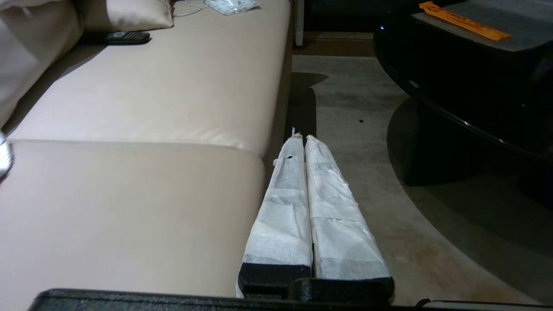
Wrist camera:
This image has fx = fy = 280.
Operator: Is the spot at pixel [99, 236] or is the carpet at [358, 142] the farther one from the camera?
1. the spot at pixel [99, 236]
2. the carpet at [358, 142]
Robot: 2.
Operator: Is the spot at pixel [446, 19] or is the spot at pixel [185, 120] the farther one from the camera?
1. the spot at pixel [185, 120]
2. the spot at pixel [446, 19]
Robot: 2.
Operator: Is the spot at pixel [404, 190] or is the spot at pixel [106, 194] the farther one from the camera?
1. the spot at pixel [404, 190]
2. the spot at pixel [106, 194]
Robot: 1.
